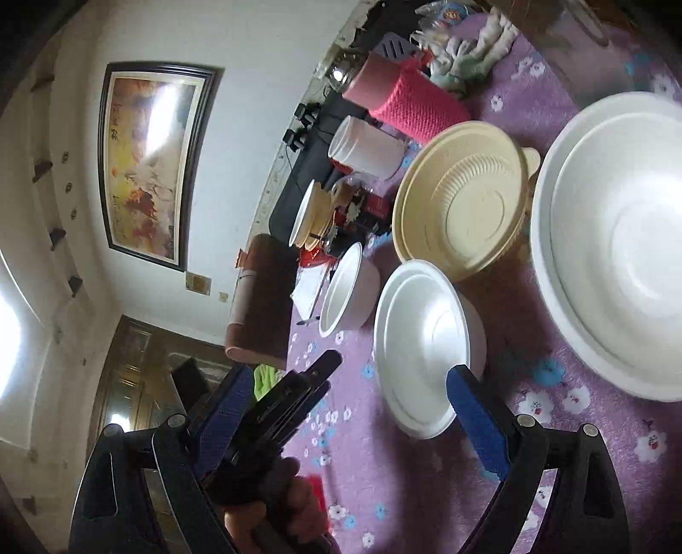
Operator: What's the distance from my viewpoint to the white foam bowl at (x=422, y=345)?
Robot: 22.6 centimeters
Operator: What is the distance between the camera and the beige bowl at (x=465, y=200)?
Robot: 21.9 centimeters
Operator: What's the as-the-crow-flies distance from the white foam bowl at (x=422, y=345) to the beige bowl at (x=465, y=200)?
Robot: 14.1 centimeters
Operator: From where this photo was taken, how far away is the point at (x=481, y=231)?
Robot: 19.6 centimeters
